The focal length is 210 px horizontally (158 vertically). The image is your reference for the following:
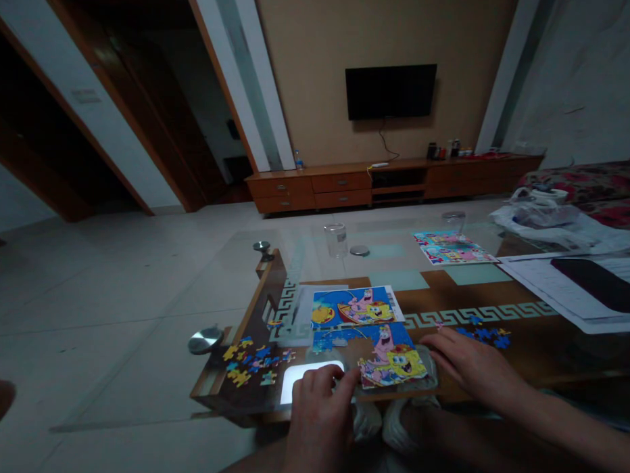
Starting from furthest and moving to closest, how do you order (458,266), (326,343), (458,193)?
1. (458,193)
2. (458,266)
3. (326,343)

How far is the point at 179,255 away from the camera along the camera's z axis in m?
1.558

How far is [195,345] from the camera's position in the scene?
1.286 ft

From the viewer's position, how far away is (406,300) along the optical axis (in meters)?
0.753

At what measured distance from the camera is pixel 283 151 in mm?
1813

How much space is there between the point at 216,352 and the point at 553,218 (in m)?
0.874

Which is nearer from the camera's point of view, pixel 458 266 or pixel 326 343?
pixel 326 343

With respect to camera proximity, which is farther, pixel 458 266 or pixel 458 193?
pixel 458 193

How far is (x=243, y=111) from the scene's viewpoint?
5.313ft

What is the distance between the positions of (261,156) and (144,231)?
132.1 cm

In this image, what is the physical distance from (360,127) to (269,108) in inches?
28.33

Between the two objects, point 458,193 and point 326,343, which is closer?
point 326,343

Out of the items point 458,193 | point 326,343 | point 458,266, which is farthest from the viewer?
point 458,193

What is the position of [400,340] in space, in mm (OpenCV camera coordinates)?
(135, 217, 320)

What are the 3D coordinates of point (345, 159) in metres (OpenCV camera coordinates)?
(0.277, -0.914, 1.868)

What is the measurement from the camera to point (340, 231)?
519 mm

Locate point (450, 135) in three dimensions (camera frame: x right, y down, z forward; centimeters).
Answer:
(124.2, -123.1, 176.0)

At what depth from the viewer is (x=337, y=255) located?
1.914ft

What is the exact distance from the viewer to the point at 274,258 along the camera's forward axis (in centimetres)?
76.8

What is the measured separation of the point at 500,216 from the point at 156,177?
2.574 metres

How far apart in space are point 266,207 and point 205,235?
1.876ft

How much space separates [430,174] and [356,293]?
1.612 metres

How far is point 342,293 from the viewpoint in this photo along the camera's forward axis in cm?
43.4
